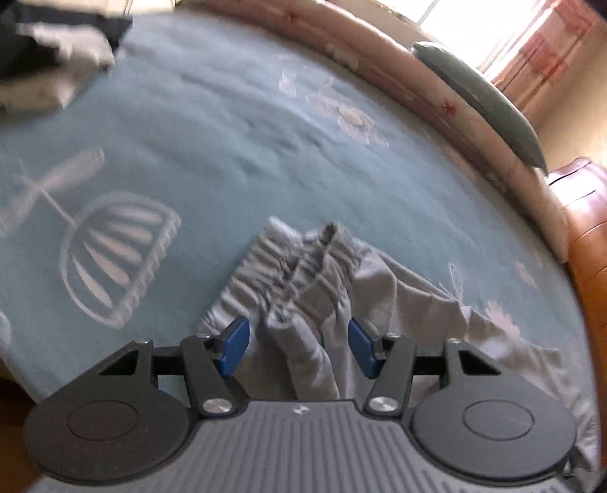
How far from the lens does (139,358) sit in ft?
0.251

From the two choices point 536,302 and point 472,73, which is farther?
point 472,73

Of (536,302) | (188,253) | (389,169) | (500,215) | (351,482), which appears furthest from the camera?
(500,215)

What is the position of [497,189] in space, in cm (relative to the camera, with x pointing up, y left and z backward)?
(24.7, -73.6, -84.9)

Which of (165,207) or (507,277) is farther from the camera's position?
(507,277)

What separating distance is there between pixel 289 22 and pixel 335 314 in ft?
3.199

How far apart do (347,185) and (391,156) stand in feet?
0.598

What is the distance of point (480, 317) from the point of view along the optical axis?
28.3 centimetres

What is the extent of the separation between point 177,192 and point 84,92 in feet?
0.718

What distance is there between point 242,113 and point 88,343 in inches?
12.01

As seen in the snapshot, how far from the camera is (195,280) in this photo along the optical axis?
0.184 m

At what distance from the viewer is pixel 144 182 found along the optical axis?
0.203 metres

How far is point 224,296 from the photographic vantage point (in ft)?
0.557

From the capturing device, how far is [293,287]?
0.563ft

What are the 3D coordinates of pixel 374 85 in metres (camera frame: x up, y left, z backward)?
(0.555, -0.240, -0.783)

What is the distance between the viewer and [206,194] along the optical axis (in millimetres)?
226

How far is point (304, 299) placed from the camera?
0.550 feet

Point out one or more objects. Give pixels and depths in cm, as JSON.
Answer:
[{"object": "pillow", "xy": [489, 102], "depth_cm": 73.5}, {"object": "bed", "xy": [227, 151], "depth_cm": 26.7}]
